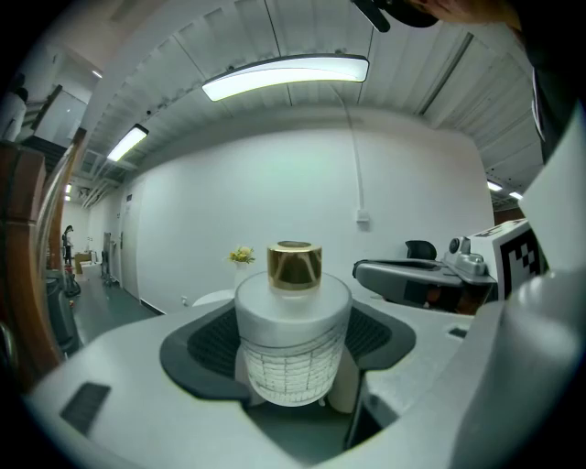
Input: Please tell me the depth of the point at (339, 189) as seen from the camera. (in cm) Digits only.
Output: 103.0
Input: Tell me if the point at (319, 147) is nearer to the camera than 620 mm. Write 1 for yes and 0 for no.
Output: 0
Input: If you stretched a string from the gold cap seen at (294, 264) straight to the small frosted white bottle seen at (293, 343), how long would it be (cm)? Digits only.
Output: 4.1
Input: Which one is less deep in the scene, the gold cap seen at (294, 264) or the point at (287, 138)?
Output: gold cap seen at (294, 264)
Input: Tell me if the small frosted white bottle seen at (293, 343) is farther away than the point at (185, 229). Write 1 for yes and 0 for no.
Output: 0
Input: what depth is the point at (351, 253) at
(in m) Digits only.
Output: 0.973
